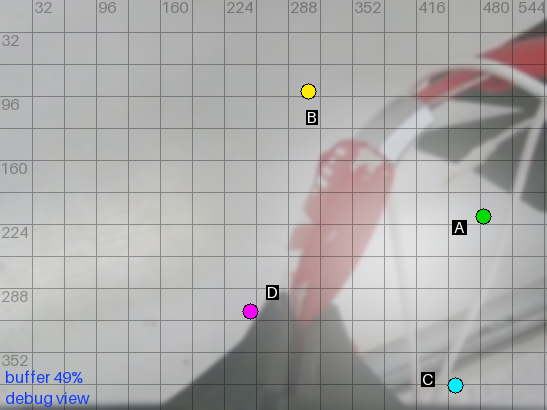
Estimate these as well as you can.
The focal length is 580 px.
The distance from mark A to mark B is 18.3 centimetres.
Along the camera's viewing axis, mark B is 47.4 centimetres out.
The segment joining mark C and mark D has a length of 18.3 centimetres.
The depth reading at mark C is 45.7 centimetres.
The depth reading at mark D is 45.5 centimetres.
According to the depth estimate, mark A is 48.1 centimetres from the camera.
